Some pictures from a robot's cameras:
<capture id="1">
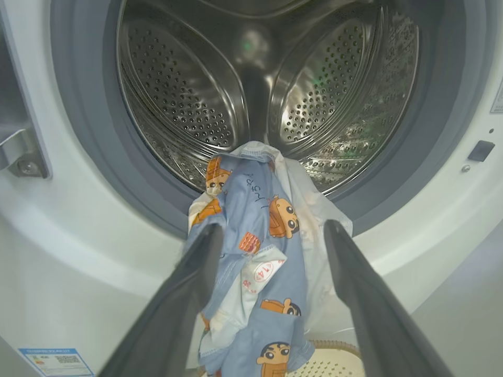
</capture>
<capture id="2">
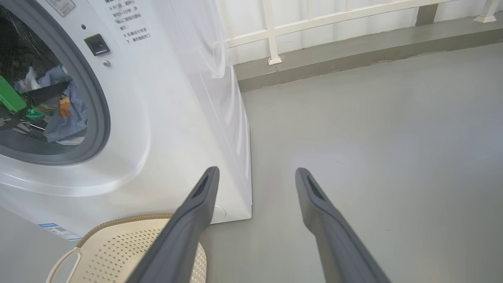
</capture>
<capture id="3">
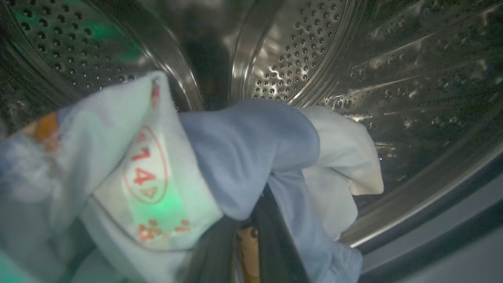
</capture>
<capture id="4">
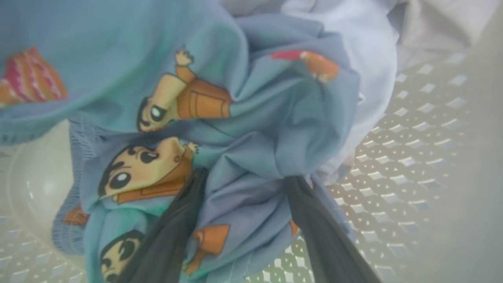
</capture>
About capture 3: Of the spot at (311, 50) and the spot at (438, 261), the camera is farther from the spot at (311, 50).
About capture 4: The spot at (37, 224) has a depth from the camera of 4.8 inches.
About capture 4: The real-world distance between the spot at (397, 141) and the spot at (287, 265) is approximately 4.4 inches.
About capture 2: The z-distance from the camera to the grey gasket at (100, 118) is 11.3 inches.
